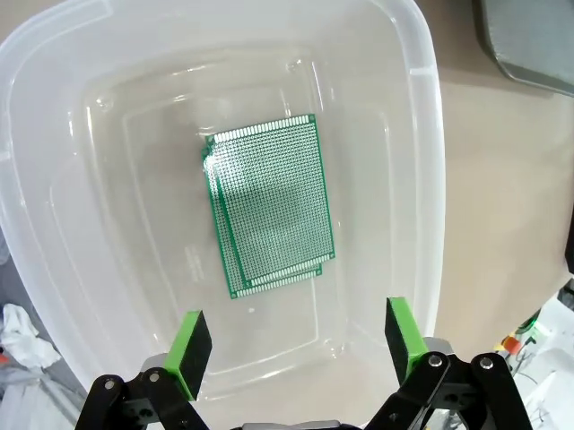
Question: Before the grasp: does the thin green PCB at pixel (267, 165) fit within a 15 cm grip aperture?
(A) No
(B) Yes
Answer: B

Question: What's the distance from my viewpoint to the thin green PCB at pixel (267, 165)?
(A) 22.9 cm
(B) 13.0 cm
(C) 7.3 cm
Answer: A

